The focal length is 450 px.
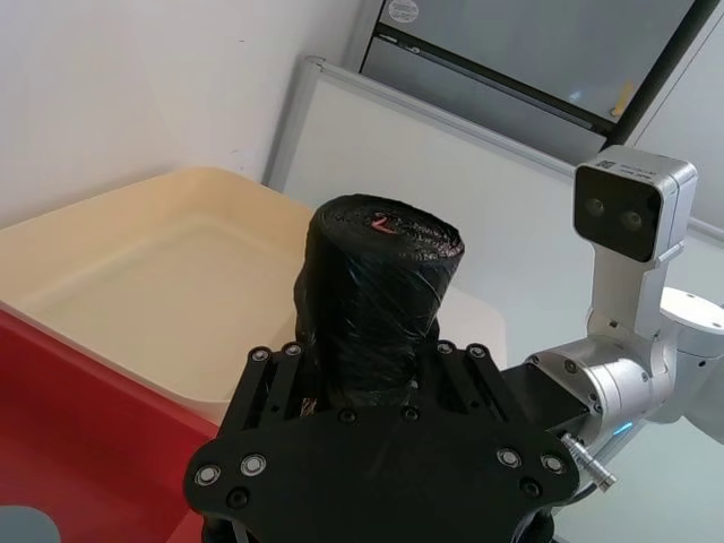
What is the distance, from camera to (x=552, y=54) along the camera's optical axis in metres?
0.848

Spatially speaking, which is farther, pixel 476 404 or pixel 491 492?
pixel 476 404

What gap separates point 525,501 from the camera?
106 millimetres

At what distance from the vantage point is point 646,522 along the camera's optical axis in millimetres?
947

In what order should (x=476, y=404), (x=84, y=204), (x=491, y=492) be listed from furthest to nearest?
1. (x=84, y=204)
2. (x=476, y=404)
3. (x=491, y=492)

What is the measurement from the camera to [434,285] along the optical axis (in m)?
0.149

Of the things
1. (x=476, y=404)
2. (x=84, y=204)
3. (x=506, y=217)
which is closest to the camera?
(x=476, y=404)

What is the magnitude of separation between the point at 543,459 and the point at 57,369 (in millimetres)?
321

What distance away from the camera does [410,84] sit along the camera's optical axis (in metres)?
0.938

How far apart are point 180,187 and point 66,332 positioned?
22.5cm

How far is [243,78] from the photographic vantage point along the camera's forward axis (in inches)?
24.62

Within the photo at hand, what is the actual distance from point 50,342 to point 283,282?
303 millimetres

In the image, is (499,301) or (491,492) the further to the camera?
(499,301)

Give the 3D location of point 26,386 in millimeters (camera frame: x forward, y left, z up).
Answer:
(317, 242, -87)

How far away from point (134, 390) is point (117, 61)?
0.303 meters

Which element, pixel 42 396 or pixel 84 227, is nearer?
pixel 42 396

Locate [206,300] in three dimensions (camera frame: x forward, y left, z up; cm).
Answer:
(50.6, 17.9, -4.0)

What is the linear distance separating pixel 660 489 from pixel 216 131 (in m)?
1.090

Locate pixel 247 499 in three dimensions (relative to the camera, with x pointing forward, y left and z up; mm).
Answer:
(110, 29, -58)

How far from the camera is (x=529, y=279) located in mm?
806

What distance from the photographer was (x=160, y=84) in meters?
0.472

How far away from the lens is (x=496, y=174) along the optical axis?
758mm

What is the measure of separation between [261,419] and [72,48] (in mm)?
375
